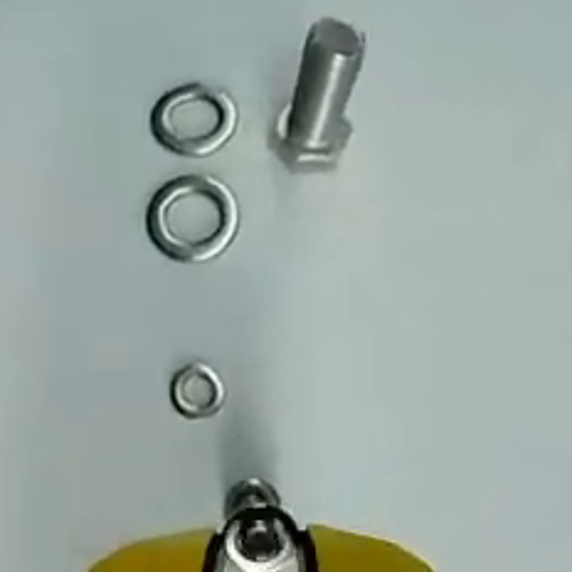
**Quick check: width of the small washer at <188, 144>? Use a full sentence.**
The width of the small washer at <188, 144> is 35 millimeters.

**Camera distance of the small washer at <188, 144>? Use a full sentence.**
The camera is separated from the small washer at <188, 144> by 208 millimeters.

